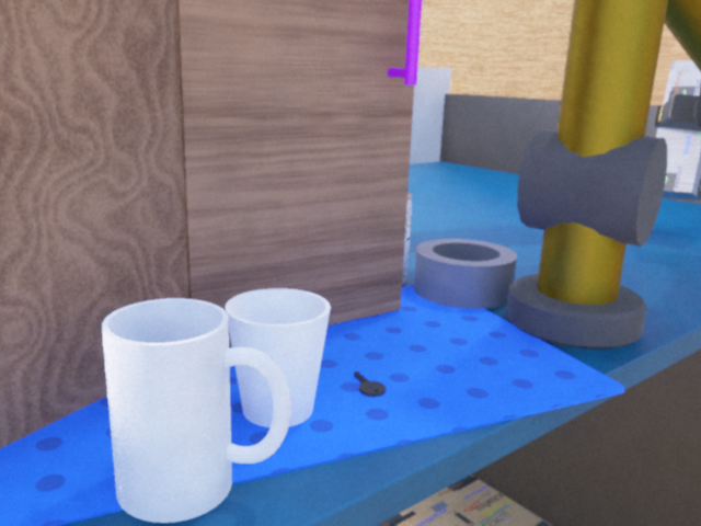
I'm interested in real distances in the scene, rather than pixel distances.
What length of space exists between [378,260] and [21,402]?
0.349 m

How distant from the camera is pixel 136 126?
46.4cm

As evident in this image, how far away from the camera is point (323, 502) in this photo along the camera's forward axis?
38.0 cm

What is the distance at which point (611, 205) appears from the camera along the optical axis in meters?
0.571

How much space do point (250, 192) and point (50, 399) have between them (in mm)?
226

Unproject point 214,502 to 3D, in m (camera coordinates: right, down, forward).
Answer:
(-0.079, 0.139, 0.367)

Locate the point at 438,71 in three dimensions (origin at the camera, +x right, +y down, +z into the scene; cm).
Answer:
(23.4, -51.0, 172.4)

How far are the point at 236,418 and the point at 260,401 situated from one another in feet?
0.102

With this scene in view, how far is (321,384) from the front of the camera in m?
0.519

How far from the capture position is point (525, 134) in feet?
5.219

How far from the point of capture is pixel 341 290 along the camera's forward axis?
0.628 metres

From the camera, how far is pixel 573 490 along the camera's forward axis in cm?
165.6

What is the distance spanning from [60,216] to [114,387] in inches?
5.72

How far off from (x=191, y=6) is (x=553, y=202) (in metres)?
0.359

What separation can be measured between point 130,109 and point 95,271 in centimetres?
12.0

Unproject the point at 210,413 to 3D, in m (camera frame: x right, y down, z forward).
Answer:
(-0.077, 0.083, 0.350)

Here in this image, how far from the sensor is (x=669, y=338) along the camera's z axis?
2.118 feet

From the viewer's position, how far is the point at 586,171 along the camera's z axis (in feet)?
1.903
